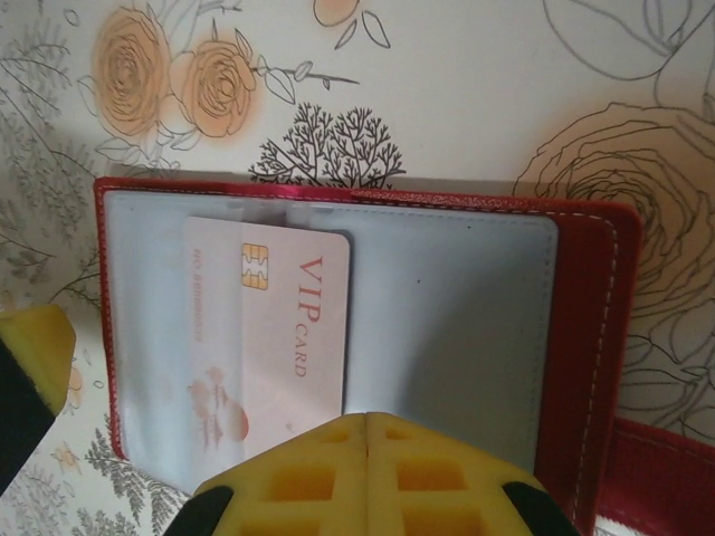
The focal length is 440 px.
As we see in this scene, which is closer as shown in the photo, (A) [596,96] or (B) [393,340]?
(A) [596,96]

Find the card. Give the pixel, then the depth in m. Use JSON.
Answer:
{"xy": [268, 325], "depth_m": 0.118}

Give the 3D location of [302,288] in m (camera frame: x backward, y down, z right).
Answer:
(-0.110, 0.005, -0.015)

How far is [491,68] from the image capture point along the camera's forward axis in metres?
0.086

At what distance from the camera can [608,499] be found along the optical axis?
0.285 ft

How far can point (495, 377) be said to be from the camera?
91 millimetres

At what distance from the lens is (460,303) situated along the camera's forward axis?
9.2 cm

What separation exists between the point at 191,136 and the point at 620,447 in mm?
134

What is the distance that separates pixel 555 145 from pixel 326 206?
0.169 feet

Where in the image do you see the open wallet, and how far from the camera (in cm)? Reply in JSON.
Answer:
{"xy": [583, 335], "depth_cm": 8.2}

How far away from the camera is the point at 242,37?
115mm

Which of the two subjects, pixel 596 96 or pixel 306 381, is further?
pixel 306 381

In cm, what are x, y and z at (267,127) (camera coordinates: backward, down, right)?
(-11.5, -3.7, -2.5)

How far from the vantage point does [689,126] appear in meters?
0.072

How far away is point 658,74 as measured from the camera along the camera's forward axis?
0.240ft

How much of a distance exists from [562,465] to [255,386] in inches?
3.16

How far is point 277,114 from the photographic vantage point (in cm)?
11.3

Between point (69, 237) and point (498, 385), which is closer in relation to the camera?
point (498, 385)

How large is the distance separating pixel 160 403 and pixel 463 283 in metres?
0.117
